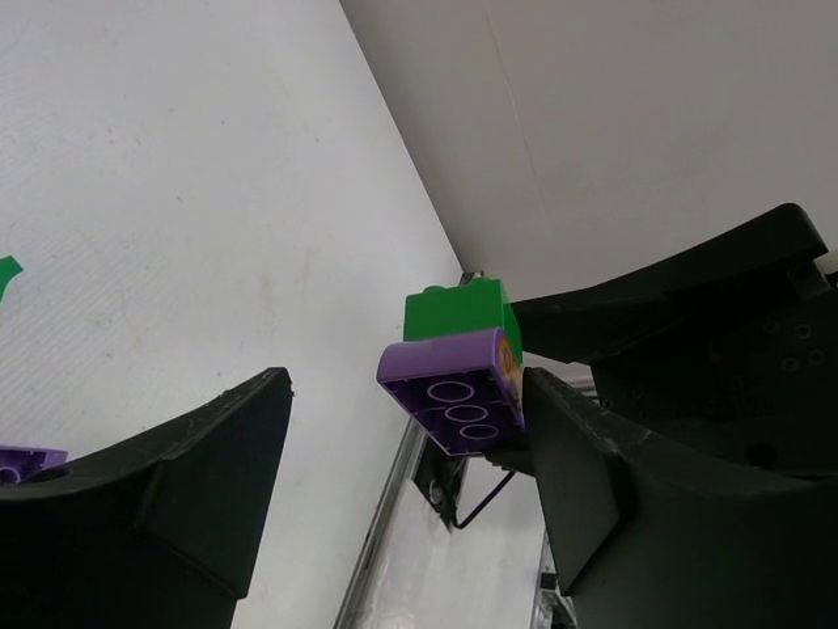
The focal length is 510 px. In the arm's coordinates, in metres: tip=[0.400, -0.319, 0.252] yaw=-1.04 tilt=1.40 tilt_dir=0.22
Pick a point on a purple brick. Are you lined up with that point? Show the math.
Purple brick: pixel (455, 383)
Where the gripper would land, going straight down: (402, 377)
Offset right in the picture ≈ 0.007 m
Offset up in the picture ≈ -0.003 m
Picture right, in the arm's axes = (cos(yaw), sin(yaw)) = (cos(-1.04), sin(-1.04)) = (0.506, -0.862)
Picture up, in the arm's axes = (-sin(yaw), cos(yaw)) = (0.862, 0.506)
Move = offset right · picture right + offset up · picture up = 0.007 · (0.506, -0.862) + (-0.003) · (0.862, 0.506) = (0.001, -0.008) m
Goal = tip + move = (0.400, -0.319) + (0.001, -0.008) = (0.401, -0.327) m
Length of the move = √(0.001² + (-0.008)²) = 0.008 m
Lined up (within 0.02 m)? 0.008 < 0.02, so yes
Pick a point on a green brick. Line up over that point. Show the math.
Green brick: pixel (437, 311)
Where the gripper would land, going straight down: (402, 377)
Offset right in the picture ≈ 0.008 m
Offset up in the picture ≈ 0.021 m
Picture right, in the arm's axes = (cos(yaw), sin(yaw)) = (cos(-1.04), sin(-1.04)) = (0.506, -0.862)
Picture up, in the arm's axes = (-sin(yaw), cos(yaw)) = (0.862, 0.506)
Move = offset right · picture right + offset up · picture up = 0.008 · (0.506, -0.862) + 0.021 · (0.862, 0.506) = (0.022, 0.004) m
Goal = tip + move = (0.400, -0.319) + (0.022, 0.004) = (0.422, -0.315) m
Length of the move = √(0.022² + 0.004²) = 0.022 m
Lined up to begin with (within 0.02 m)? 0.022 ≥ 0.02, so no
